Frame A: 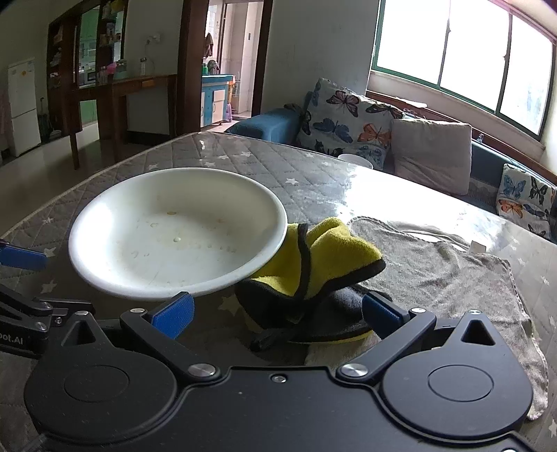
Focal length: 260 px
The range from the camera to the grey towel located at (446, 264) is 285 mm.
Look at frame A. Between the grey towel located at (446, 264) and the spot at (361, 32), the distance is 1814 mm.
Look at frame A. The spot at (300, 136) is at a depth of 1598 mm.
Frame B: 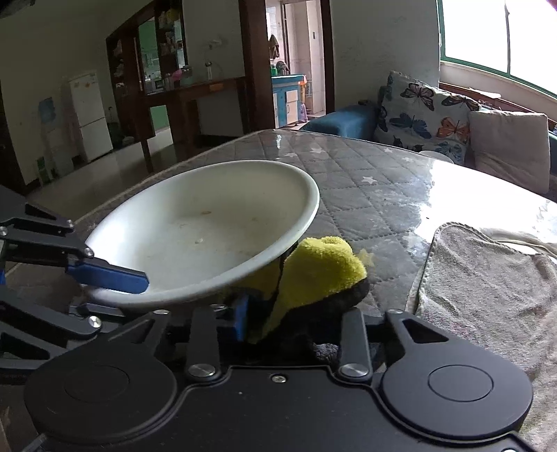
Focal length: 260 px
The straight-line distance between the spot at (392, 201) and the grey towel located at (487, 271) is 144 mm.
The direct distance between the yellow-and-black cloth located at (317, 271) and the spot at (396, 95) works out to 1581 mm.
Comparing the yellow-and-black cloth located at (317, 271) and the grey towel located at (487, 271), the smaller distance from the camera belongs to the yellow-and-black cloth.
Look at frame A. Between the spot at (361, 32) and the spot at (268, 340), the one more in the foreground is the spot at (268, 340).
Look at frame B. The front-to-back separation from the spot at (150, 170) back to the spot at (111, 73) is 750 mm.
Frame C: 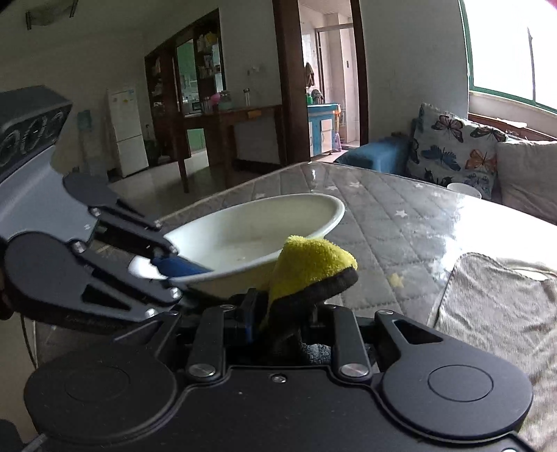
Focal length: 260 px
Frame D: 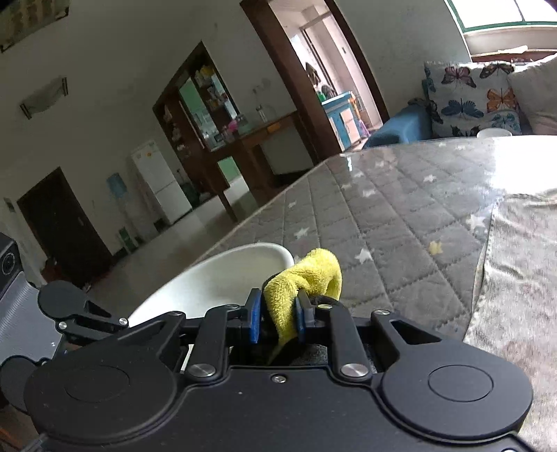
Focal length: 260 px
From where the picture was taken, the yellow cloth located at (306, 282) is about 133 mm away.
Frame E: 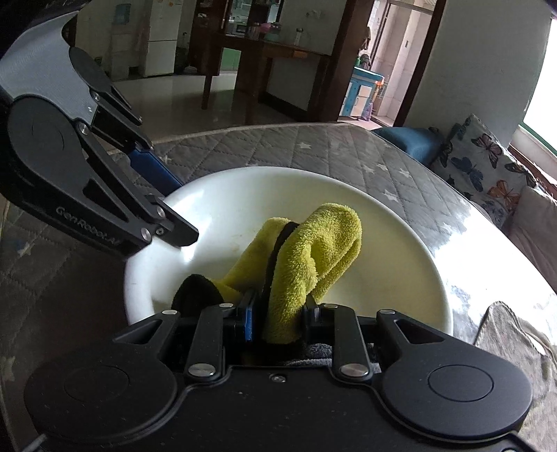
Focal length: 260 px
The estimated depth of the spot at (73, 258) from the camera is 163 mm.
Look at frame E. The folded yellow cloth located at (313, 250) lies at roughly 124 mm from the camera.
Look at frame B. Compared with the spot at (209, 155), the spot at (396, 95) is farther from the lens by 798 mm.
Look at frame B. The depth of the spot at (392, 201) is 293 mm.
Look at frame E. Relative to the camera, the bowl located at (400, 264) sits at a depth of 199 mm.
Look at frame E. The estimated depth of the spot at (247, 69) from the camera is 2608 mm.
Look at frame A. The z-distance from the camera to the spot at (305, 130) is 1580 mm.
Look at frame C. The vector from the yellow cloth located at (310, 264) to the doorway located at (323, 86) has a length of 4178 mm.
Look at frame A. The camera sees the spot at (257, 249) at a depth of 235 mm.
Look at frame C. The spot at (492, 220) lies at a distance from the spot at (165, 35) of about 4444 mm.
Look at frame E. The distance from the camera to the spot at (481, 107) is 1161 mm.
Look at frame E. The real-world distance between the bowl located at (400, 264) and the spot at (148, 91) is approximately 3385 mm.
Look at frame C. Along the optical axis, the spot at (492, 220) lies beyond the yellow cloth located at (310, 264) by 222 mm.
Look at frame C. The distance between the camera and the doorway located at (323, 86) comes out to 3562 mm.
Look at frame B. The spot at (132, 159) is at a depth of 2849 mm.
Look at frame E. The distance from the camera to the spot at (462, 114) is 1277 mm.
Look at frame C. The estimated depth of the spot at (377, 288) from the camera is 241 mm.
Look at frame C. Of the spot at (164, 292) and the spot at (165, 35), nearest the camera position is the spot at (164, 292).
